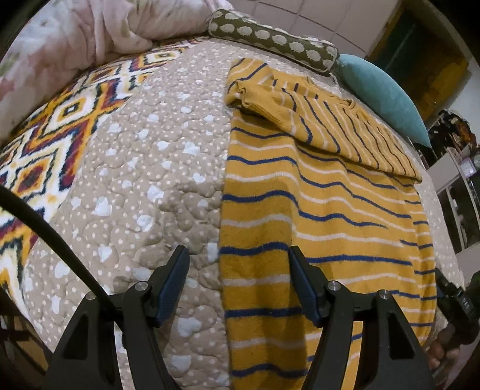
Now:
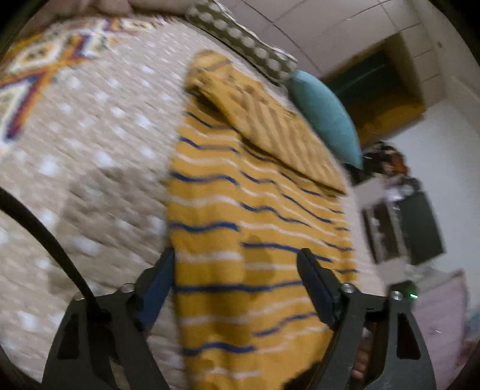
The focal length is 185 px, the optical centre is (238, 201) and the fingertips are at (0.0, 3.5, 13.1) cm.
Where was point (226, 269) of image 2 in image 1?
[276, 291]
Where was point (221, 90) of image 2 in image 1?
[263, 97]
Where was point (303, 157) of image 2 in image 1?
[369, 148]
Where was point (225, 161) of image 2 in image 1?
[278, 173]
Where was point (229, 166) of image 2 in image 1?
[282, 179]
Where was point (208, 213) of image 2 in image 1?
[259, 234]
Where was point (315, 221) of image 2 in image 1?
[392, 219]
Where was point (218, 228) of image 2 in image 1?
[268, 249]
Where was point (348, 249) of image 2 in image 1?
[427, 246]
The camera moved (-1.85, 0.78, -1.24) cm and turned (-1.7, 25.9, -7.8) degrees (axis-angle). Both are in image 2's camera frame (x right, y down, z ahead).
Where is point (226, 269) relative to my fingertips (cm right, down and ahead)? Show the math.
Match in image 1: (276, 291)
Lens distortion: too large to triangulate
Estimated depth ≈ 11.5 cm
Right of the camera ≈ -0.8 cm
Down from the camera ≈ 4.4 cm
From the fingertips = (right, down, depth) − fingertips = (-0.8, 4.4, 11.5) − (0.0, 3.5, 13.1) = (-0.8, 0.9, -1.6) cm
Between the fingers? yes
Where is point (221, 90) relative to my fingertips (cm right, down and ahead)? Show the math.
Match in image 1: (263, 97)
Lens distortion: too large to triangulate
Estimated depth ≈ 18.9 cm
Right of the camera ≈ -2.0 cm
Down from the camera ≈ -13.1 cm
From the fingertips = (right, down, depth) − fingertips = (-2.0, -13.1, 18.9) − (0.0, 3.5, 13.1) = (-2.0, -16.6, 5.8) cm
Between the fingers? no
